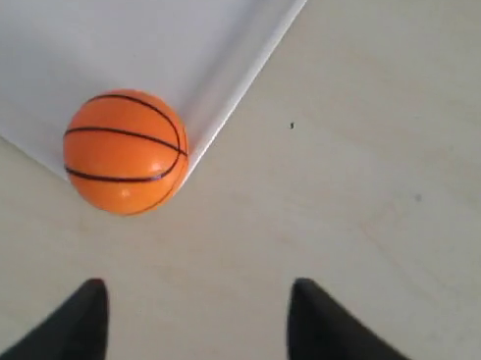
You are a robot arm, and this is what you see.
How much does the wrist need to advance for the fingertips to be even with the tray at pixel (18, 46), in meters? 0.18
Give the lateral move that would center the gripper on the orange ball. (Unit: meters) left by 0.03
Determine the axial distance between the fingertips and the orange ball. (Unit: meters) 0.10
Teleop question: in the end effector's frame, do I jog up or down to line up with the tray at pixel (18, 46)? up
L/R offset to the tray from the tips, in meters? left by 0.10
